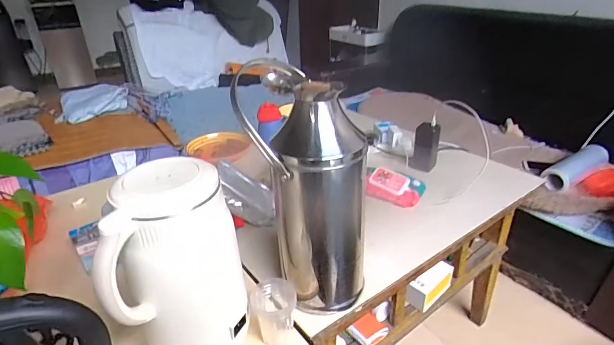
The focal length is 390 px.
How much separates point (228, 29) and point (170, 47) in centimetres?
38.5

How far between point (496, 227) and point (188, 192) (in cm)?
92.5

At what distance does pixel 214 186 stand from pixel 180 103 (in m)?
1.537

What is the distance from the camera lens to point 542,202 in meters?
1.275

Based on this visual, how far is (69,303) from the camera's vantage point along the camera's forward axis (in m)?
0.447

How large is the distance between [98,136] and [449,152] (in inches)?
52.28

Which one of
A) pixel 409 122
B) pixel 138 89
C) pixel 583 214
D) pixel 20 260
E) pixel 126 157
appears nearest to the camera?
pixel 20 260

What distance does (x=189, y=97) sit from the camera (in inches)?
76.55

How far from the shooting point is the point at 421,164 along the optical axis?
1.115 metres

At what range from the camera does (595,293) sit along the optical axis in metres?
1.246

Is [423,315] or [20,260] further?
[423,315]

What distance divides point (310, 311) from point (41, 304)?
0.400m

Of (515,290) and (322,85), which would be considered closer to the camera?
(322,85)

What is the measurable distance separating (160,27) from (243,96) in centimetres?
82.7

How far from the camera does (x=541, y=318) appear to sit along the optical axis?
1.444 meters

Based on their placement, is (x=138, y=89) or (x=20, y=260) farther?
(x=138, y=89)

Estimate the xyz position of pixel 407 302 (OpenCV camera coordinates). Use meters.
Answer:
(0.235, 0.304, 0.901)

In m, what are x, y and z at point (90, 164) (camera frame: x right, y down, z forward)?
(-0.806, -0.029, 1.435)

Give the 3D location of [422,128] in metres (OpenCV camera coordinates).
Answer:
(0.318, -0.122, 1.065)

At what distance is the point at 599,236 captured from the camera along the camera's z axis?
117.9 cm

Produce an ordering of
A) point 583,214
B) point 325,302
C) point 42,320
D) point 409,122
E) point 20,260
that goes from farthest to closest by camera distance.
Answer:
point 409,122 → point 583,214 → point 325,302 → point 20,260 → point 42,320

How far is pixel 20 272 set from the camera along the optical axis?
1.612ft

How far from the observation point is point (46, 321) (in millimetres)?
430
